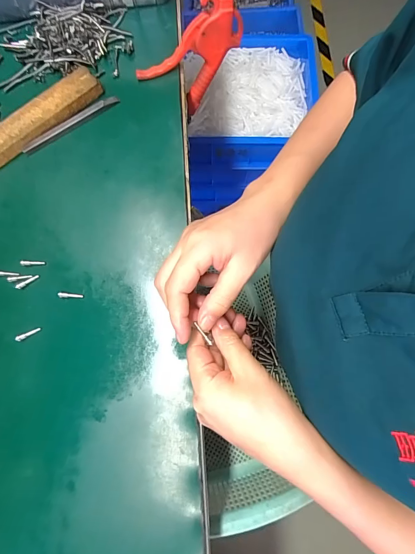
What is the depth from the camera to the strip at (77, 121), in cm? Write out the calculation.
Edge pixels: (23, 150), (116, 97)
Real size across the line of sight: about 12.4 cm
Size in the image = sqrt((116 - 23)^2 + (150 - 97)^2) = 107 px
Focal length: about 320 px
Distance = focal length * real size / size in the image = 320 * 12.4 / 107 = 37.1 cm
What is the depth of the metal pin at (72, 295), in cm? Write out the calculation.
Edge pixels: (57, 294), (84, 297)
Real size across the line of sight: about 2.7 cm
Size in the image = sqrt((84 - 57)^2 + (297 - 294)^2) = 27 px
Distance = focal length * real size / size in the image = 320 * 2.7 / 27 = 32.0 cm
